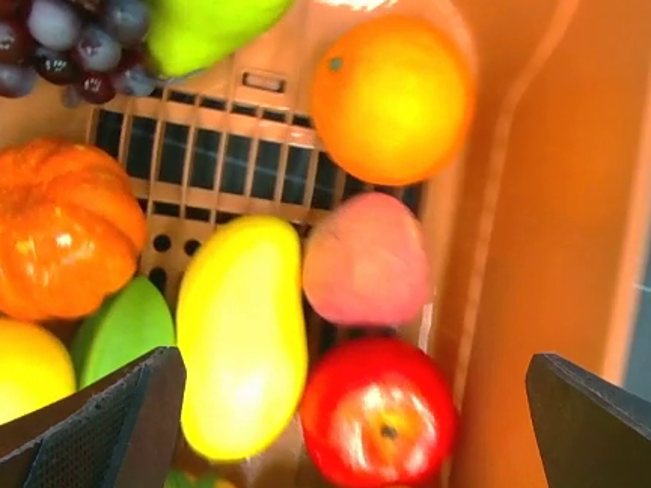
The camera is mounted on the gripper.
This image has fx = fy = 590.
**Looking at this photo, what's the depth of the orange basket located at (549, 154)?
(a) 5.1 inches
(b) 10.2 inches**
(b)

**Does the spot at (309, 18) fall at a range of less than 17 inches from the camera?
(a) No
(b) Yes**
(b)

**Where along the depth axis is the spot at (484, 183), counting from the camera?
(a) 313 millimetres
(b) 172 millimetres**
(a)

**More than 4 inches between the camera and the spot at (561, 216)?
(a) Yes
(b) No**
(a)

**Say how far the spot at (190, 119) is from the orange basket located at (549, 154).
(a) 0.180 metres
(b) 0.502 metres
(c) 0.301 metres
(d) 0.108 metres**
(a)

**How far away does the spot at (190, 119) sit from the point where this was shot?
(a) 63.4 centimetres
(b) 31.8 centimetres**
(b)

